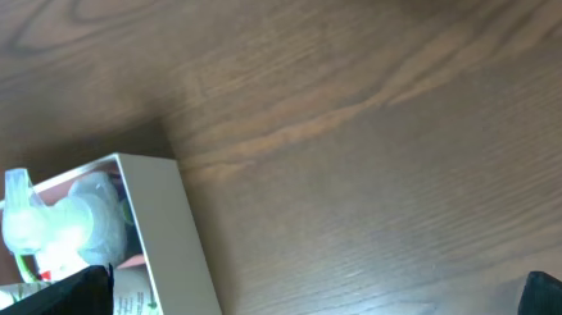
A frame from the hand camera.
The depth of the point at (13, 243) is 285 mm.
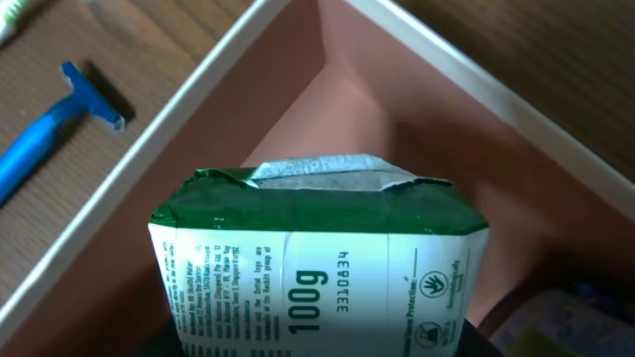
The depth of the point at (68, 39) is 206 mm.
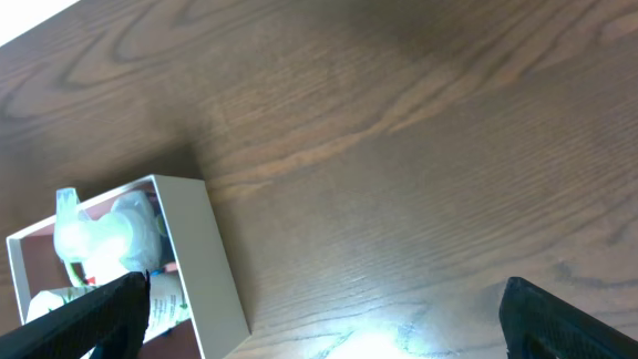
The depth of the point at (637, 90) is 330 mm.
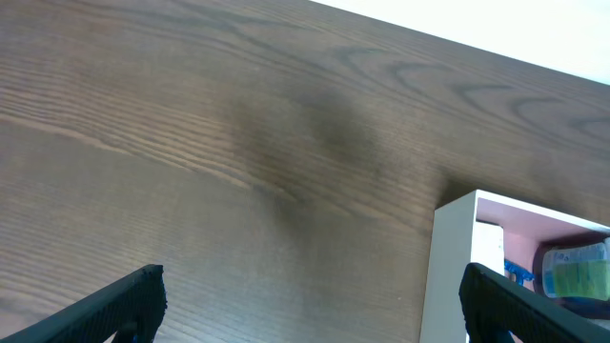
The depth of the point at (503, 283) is 77 mm.
